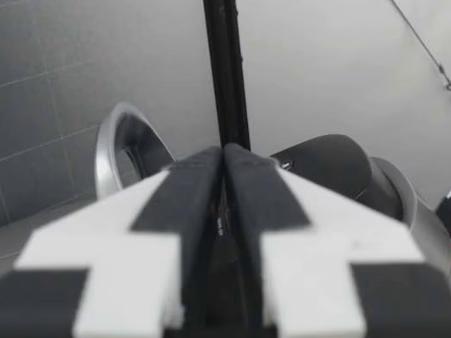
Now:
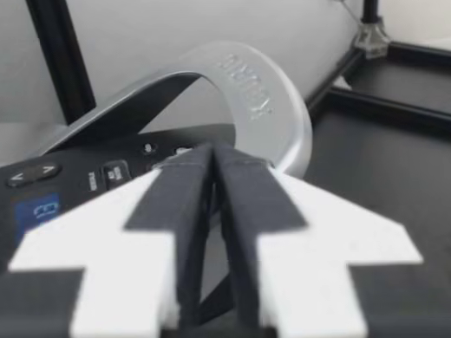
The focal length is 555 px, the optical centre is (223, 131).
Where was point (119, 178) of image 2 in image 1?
hidden
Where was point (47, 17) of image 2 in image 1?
[232, 116]
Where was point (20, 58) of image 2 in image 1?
[206, 145]
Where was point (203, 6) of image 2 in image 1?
[353, 119]
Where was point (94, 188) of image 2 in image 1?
hidden
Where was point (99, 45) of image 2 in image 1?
[265, 142]
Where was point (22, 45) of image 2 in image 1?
[209, 135]
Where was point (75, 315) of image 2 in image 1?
on the gripper
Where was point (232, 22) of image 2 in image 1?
[376, 135]
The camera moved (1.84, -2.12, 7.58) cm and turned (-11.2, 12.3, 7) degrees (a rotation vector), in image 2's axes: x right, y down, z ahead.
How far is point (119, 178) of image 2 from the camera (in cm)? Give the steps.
Same point in image 1: hidden, so can't triangulate
Estimated depth: about 20.8 cm
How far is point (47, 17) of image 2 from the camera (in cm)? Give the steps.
Same point in image 1: (232, 116)
Lens distortion: small
With the camera's turn undone = (232, 116) rotated by (11.2, -12.3, -7) degrees = (101, 10)
Disparity in x = 101 - 47 = 54 px
Pixels from centre = 101 - 223 = -122 px
Depth = (focal length * move right - pixels from centre * move ahead) / disparity = (555 * 1.84 - (-122) * 7.58) / 54 = (1021.2 - (-924.76)) / 54 = 1945.96 / 54 = 36.0 cm
